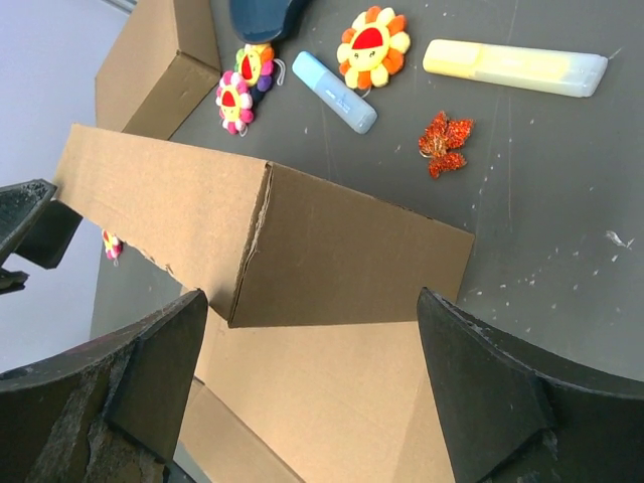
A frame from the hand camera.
> What's the camera depth reading for the spot at pixel (589, 117)? Answer in mm.
The camera is separated from the spot at pixel (589, 117) by 227 mm.
> camera to the spot at pixel (536, 213) distance pls
Answer in mm.
Looking through the camera, the spot at pixel (536, 213) is about 241 mm away.
> the depth at the blue tube? Answer in mm.
The distance from the camera to the blue tube is 347 mm.
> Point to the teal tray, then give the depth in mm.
I don't see a teal tray.
> Find a yellow marker. Give the pixel, then the depth in mm.
(516, 67), 246 mm
